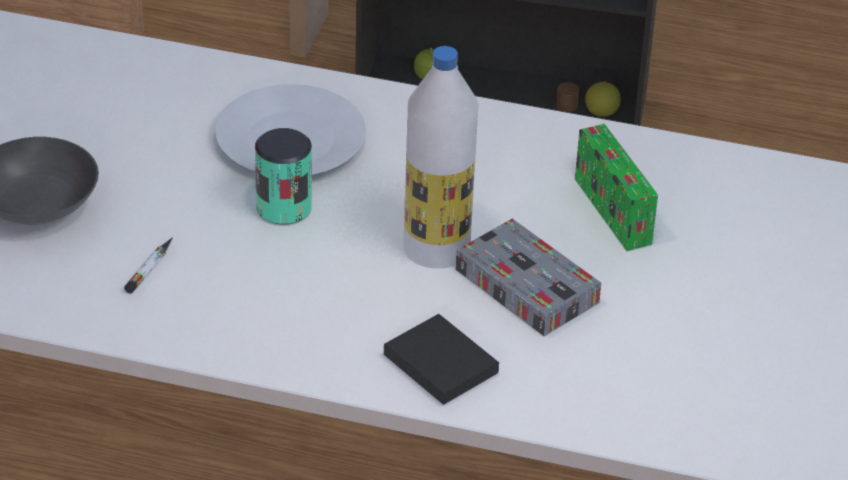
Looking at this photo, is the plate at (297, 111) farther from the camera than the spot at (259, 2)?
No

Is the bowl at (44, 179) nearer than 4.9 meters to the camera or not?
Yes

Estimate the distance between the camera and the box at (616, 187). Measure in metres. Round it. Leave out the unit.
3.0

